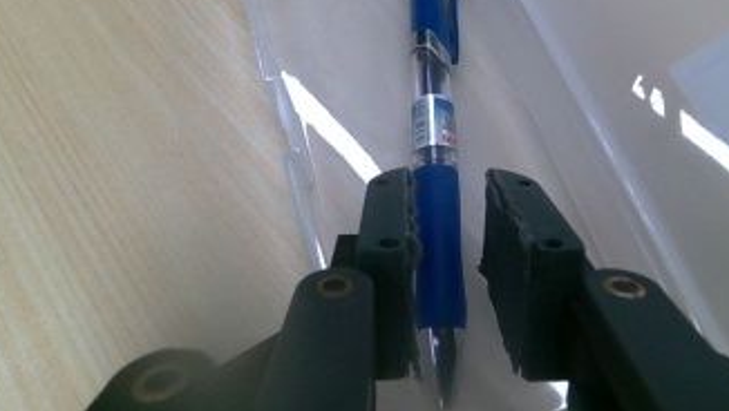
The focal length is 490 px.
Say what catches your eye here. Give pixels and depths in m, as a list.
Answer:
- blue pen (434,115): 0.107 m

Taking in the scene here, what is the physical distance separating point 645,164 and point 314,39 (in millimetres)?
104

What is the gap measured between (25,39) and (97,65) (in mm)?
27

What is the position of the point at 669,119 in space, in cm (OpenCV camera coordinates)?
(8.9, -2.5, 13.2)

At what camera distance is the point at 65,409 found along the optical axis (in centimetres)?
11.6

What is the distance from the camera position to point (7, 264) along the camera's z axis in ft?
0.426

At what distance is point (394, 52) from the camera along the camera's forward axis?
0.147 meters

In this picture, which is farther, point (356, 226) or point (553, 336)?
point (356, 226)

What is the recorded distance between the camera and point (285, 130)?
5.47 inches

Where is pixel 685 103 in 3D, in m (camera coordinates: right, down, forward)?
(0.095, -0.030, 0.134)

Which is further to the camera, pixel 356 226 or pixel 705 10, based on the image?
pixel 705 10

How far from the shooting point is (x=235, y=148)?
0.138 m

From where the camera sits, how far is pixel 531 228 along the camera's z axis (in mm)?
76

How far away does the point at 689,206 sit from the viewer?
0.122m

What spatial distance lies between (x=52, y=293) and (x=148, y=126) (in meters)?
0.050

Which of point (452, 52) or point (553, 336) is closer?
point (553, 336)

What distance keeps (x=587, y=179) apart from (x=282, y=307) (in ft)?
0.283

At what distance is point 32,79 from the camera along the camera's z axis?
15.2 cm
